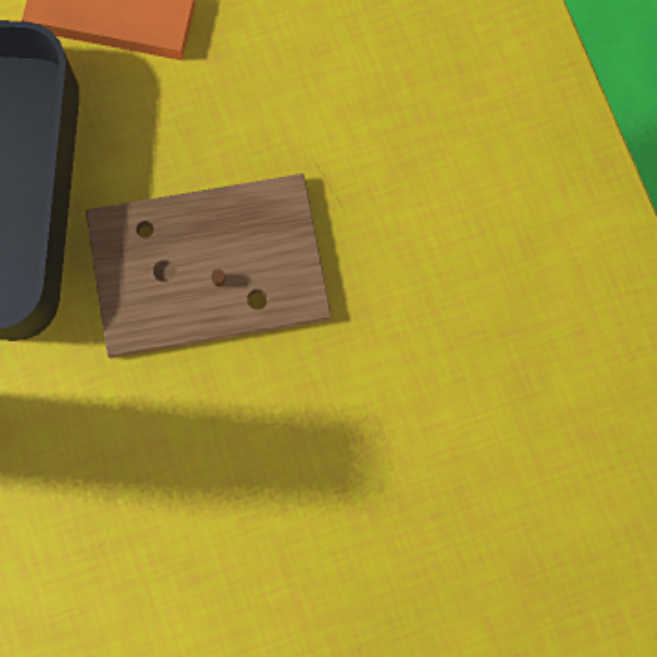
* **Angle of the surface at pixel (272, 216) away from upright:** 90 degrees
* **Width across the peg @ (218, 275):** 0.6 centimeters
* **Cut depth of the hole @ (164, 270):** 0.5 centimeters
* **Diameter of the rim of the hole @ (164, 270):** 1.1 centimeters
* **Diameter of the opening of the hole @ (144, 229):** 0.9 centimeters
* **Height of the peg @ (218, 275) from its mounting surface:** 1.0 centimeters
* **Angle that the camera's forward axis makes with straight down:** 11 degrees
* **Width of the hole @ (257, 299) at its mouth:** 1.0 centimeters
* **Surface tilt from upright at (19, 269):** 90 degrees
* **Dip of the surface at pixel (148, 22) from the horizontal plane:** 0 degrees
